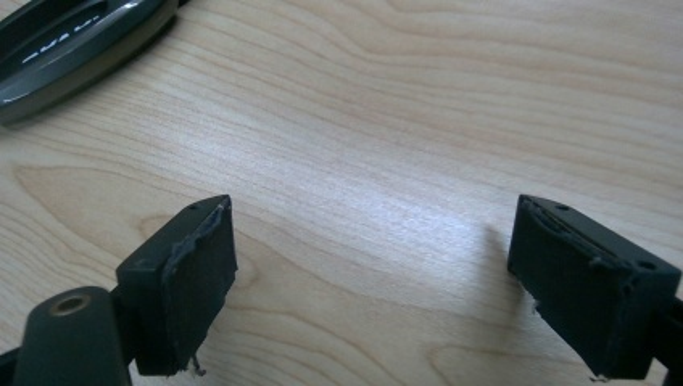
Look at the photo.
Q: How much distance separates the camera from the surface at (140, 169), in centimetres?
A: roughly 12.8 cm
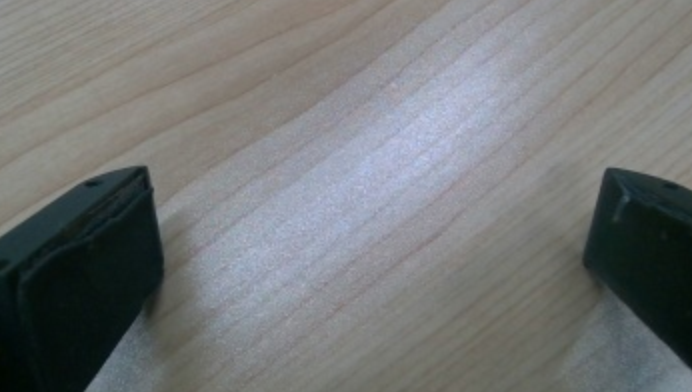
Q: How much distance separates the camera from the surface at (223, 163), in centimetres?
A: roughly 11.5 cm
